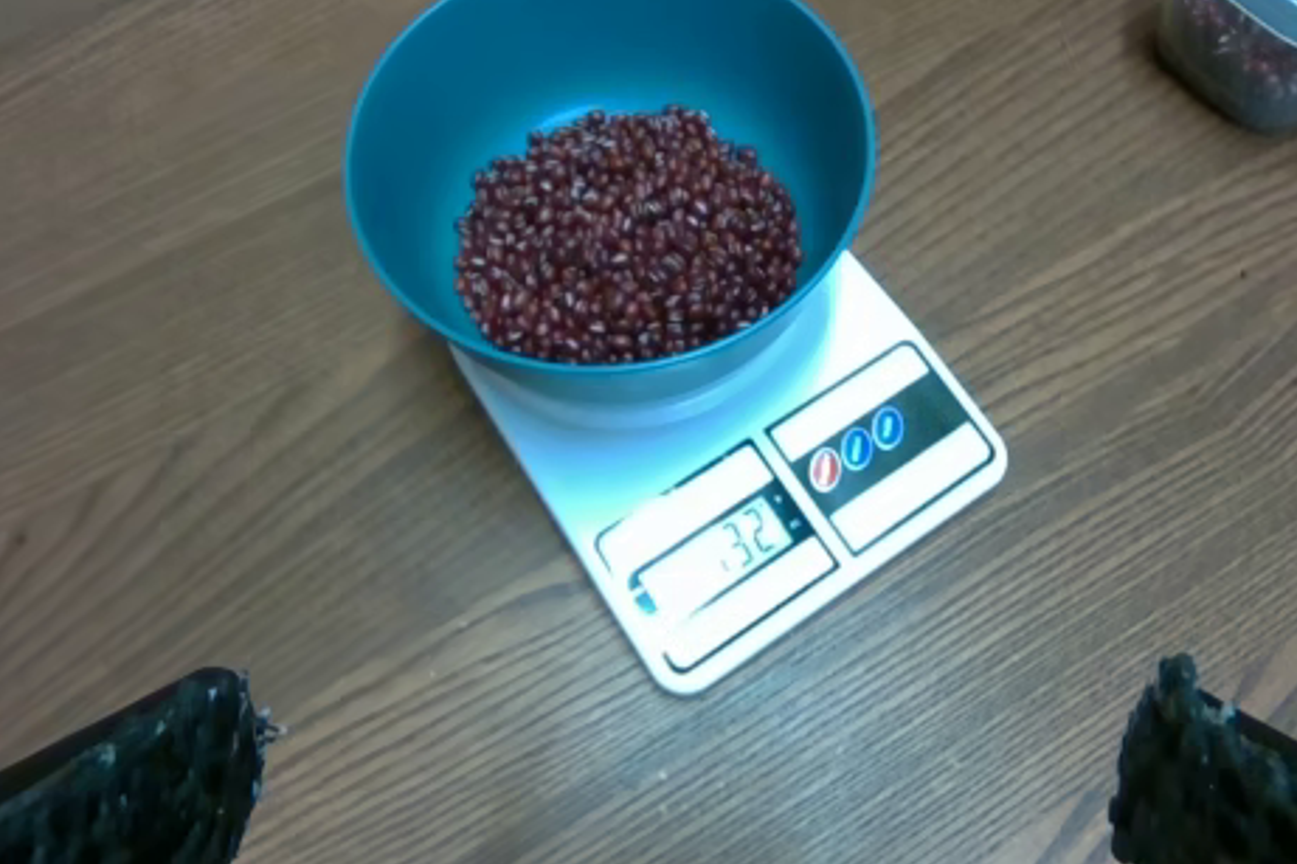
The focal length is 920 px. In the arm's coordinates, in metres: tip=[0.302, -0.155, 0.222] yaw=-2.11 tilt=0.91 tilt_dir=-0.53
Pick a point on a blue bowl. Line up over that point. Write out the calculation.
Blue bowl: pixel (623, 26)
Where the gripper would land: (703, 806)
Error right in the picture ≈ -0.031 m
Error up in the picture ≈ 0.267 m
Picture right, in the arm's axes = (cos(yaw), sin(yaw)) = (cos(-2.11), sin(-2.11)) = (-0.513, -0.858)
Picture up, in the arm's axes = (-sin(yaw), cos(yaw)) = (0.858, -0.513)
Move = error right · picture right + error up · picture up = -0.031 · (-0.513, -0.858) + 0.267 · (0.858, -0.513) = (0.245, -0.110) m
New position = tip + move = (0.302, -0.155) + (0.245, -0.110) = (0.547, -0.265) m
Distance to move = √(0.245² + (-0.110)²) = 0.269 m
Lined up before the move (within 0.02 m)? 0.269 ≥ 0.02, so no
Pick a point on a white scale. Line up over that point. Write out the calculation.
White scale: pixel (746, 493)
Where the gripper would land: (703, 806)
Error right in the picture ≈ 0.015 m
Error up in the picture ≈ 0.102 m
Picture right, in the arm's axes = (cos(yaw), sin(yaw)) = (cos(-2.11), sin(-2.11)) = (-0.513, -0.858)
Picture up, in the arm's axes = (-sin(yaw), cos(yaw)) = (0.858, -0.513)
Move = error right · picture right + error up · picture up = 0.015 · (-0.513, -0.858) + 0.102 · (0.858, -0.513) = (0.080, -0.065) m
New position = tip + move = (0.302, -0.155) + (0.080, -0.065) = (0.382, -0.220) m
Distance to move = √(0.080² + (-0.065)²) = 0.103 m
Lined up before the move (within 0.02 m)? 0.103 ≥ 0.02, so no
